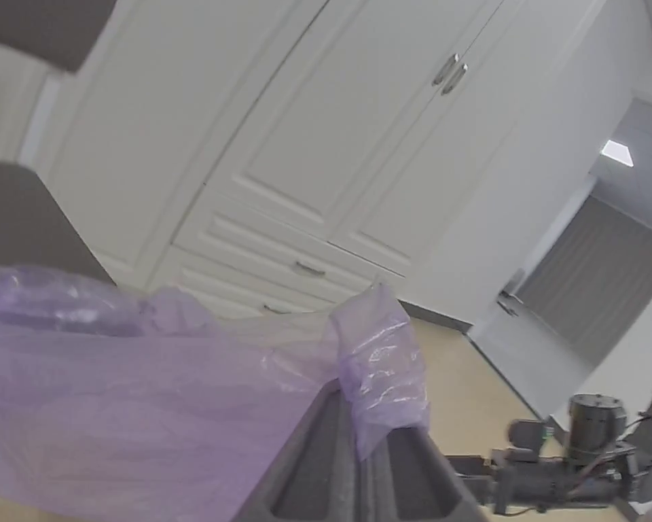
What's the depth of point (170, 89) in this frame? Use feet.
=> around 2.2 feet
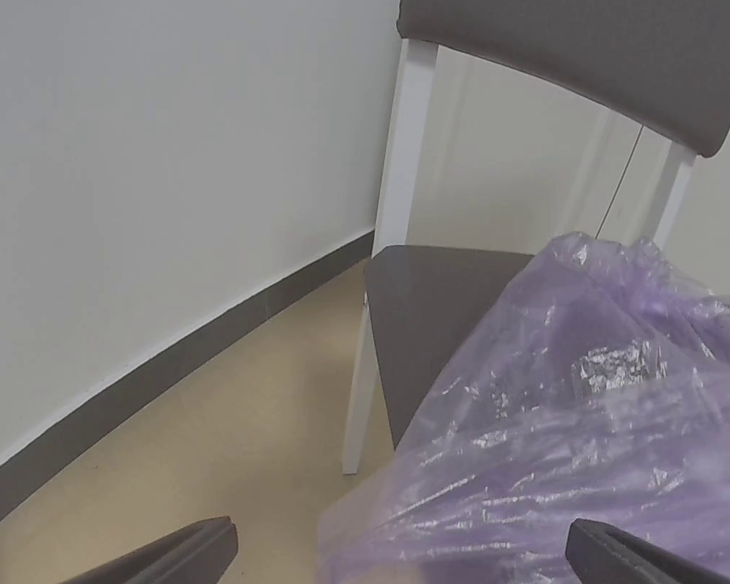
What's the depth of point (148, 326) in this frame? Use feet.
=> around 2.0 feet
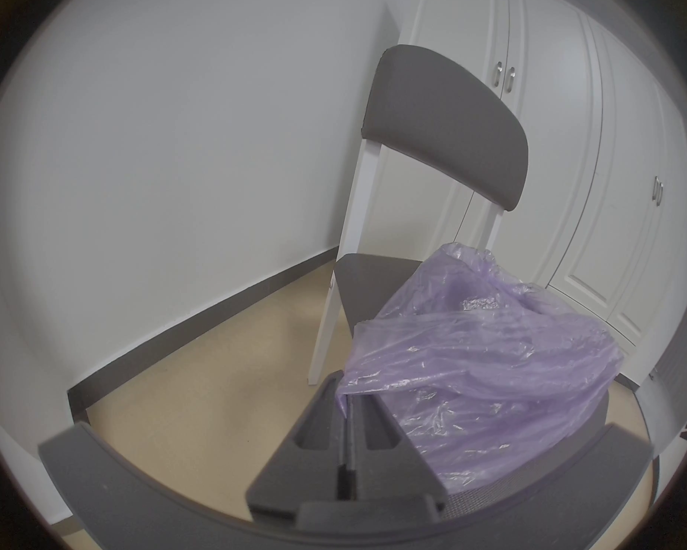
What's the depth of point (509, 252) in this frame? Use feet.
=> around 1.7 feet
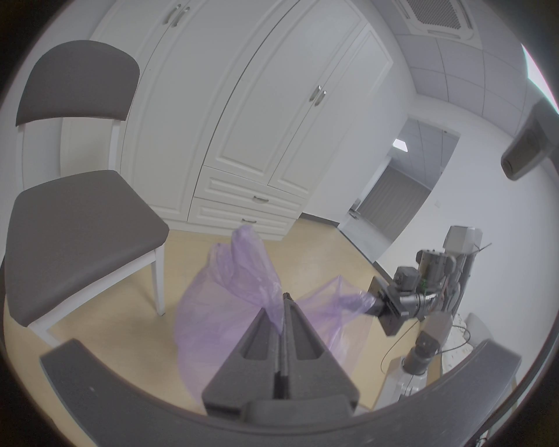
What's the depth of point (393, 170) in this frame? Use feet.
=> around 17.3 feet
